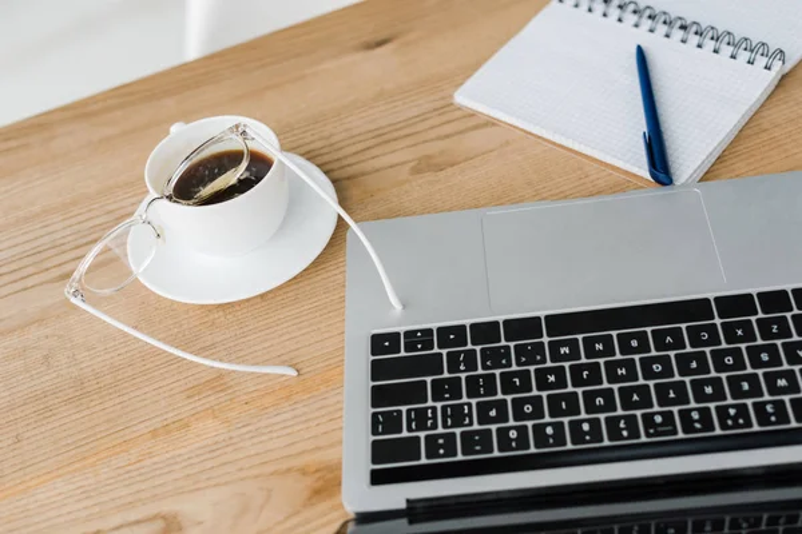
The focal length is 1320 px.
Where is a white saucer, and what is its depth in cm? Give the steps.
Pixel: (251, 266)
Edges: (155, 293), (334, 212)
Size in the image = sqrt((334 - 155)^2 + (293 - 212)^2) = 196 px
Real size ≈ 12.6 cm
Distance = focal length * real size / size in the image = 1320 * 12.6 / 196 = 84.9 cm
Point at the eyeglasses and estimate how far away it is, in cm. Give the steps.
Pixel: (147, 238)
Edges: (64, 291), (310, 179)
Size in the image = sqrt((310 - 64)^2 + (291 - 179)^2) = 270 px
Real size ≈ 17.7 cm
Distance = focal length * real size / size in the image = 1320 * 17.7 / 270 = 86.5 cm
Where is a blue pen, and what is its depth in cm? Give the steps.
Pixel: (652, 127)
Edges: (639, 46), (662, 184)
Size in the image = sqrt((662 - 639)^2 + (184 - 46)^2) = 140 px
Real size ≈ 9.0 cm
Distance = focal length * real size / size in the image = 1320 * 9.0 / 140 = 84.9 cm
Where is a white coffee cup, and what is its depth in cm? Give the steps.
Pixel: (221, 216)
Edges: (159, 143), (269, 238)
Size in the image = sqrt((269 - 159)^2 + (238 - 143)^2) = 145 px
Real size ≈ 9.0 cm
Distance = focal length * real size / size in the image = 1320 * 9.0 / 145 = 81.9 cm
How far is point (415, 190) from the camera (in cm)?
87.5
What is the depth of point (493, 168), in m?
0.874
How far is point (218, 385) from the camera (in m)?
0.795
